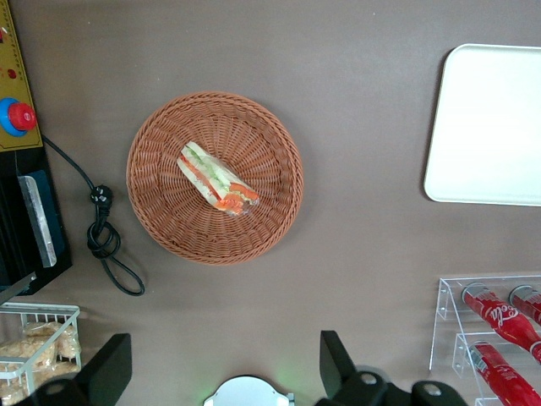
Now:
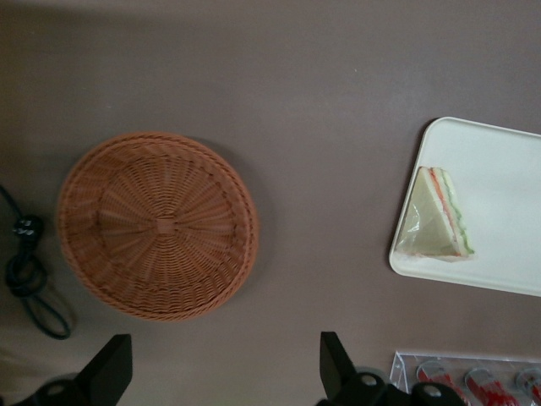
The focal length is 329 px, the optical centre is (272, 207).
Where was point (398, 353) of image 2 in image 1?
[443, 279]
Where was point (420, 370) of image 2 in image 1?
[465, 292]
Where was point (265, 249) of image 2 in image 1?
[308, 192]
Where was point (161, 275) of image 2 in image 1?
[218, 226]
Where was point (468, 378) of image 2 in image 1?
[513, 296]
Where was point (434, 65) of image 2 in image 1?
out of view
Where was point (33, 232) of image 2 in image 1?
[106, 198]
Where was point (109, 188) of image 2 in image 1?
[166, 151]
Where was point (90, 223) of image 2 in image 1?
[153, 185]
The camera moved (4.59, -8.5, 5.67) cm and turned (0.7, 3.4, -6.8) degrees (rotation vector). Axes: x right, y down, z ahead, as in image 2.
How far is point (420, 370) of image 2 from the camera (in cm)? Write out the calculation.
Same point in image 1: (465, 292)
Lens distortion: small
Without the rotation = (465, 292) rotated by (-0.7, -3.4, 6.8) degrees = (429, 314)
Disparity in y = 314 - 370 = -56 px
Pixels from centre = 314 - 207 = 107 px
Depth = (focal length * move down - pixels from centre * move ahead) / disparity = (329 * (-8.5) - 107 * 5.67) / (-56) = (-2796.5 - 606.69) / (-56) = -3403.19 / (-56) = 60.8 cm
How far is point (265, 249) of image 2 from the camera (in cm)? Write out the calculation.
Same point in image 1: (308, 192)
Lens distortion: small
Without the rotation = (308, 192) rotated by (-0.7, -3.4, 6.8) degrees = (290, 199)
Disparity in y = 199 - 249 = -50 px
Pixels from centre = 199 - 207 = -8 px
Depth = (focal length * move down - pixels from centre * move ahead) / disparity = (329 * (-8.5) - (-8) * 5.67) / (-50) = (-2796.5 - (-45.36)) / (-50) = -2751.14 / (-50) = 55.0 cm
